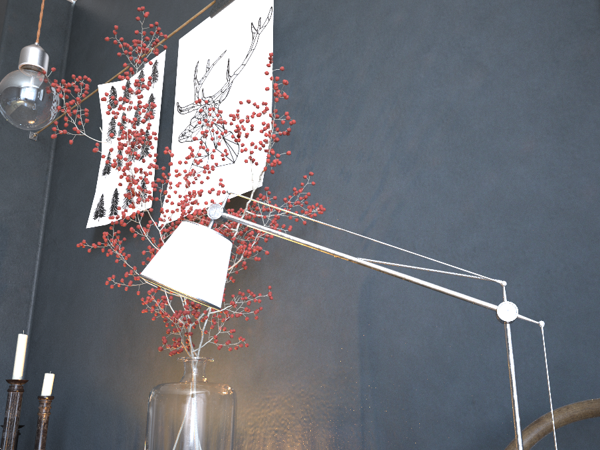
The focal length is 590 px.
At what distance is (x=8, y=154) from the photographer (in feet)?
8.71

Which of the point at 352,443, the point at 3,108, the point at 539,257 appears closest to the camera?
the point at 539,257

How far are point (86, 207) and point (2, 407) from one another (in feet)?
2.91

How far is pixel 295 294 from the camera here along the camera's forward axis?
1.41 m

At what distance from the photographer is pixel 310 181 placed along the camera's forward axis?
1.46m

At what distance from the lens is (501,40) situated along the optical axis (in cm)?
115

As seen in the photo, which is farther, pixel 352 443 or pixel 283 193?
pixel 283 193

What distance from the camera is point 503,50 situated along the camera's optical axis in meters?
1.15

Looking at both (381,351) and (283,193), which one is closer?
(381,351)

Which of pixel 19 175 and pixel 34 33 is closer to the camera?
pixel 19 175

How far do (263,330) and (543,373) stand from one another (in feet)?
2.31

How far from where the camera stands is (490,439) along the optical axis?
98cm

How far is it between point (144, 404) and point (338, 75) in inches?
43.9

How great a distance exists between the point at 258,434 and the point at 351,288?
0.43 metres

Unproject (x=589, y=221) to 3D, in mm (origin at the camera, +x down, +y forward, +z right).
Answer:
(-5, 953, 468)

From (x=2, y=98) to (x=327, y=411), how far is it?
2.93ft

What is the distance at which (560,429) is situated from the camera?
0.91 meters

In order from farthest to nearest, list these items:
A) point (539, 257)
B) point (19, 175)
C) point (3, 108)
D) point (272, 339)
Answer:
1. point (19, 175)
2. point (272, 339)
3. point (3, 108)
4. point (539, 257)

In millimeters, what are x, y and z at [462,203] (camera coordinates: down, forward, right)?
(-42, 1132, 311)

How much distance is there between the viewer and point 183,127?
178cm

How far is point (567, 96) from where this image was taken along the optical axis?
103 cm

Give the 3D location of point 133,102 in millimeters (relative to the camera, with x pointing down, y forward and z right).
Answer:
(-427, 2066, -578)

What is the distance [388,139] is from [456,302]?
40cm
